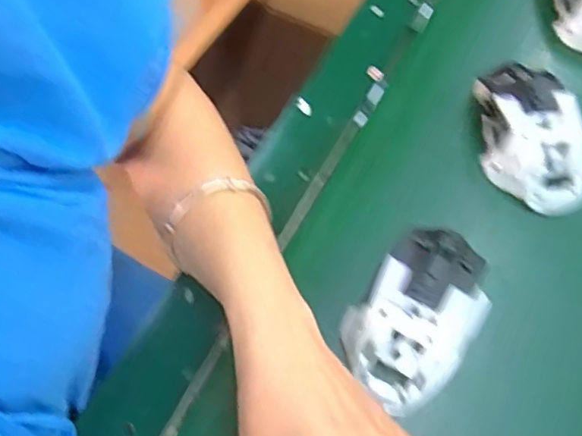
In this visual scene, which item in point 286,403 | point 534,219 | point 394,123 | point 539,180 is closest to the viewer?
point 286,403

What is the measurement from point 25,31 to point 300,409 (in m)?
0.190

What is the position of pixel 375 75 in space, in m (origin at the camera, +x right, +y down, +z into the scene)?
(0.065, -0.109, 0.433)

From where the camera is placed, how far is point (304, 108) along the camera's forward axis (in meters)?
0.422

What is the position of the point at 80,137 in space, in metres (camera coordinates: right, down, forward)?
(-0.092, -0.035, 0.246)

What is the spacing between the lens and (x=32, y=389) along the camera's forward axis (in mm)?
245

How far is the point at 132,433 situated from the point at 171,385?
0.033 m

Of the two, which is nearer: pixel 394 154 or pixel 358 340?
pixel 358 340

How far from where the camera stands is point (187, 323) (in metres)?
0.348

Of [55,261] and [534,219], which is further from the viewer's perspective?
[534,219]

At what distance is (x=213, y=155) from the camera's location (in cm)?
35.8

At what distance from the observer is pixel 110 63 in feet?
0.844

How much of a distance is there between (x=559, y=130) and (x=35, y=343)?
330 millimetres

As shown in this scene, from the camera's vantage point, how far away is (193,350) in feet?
1.111

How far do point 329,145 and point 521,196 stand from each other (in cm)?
13.5

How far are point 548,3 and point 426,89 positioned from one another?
5.23 inches

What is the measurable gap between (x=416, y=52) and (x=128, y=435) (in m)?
0.349

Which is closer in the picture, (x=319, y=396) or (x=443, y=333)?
(x=319, y=396)

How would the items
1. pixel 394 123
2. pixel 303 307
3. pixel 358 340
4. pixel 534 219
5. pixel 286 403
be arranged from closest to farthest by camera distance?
pixel 286 403 < pixel 303 307 < pixel 358 340 < pixel 394 123 < pixel 534 219

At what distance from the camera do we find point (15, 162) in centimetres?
21.9

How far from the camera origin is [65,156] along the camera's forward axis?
0.793ft

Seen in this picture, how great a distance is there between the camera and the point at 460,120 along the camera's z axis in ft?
1.380

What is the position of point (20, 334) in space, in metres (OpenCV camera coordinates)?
(-0.111, 0.048, 0.229)
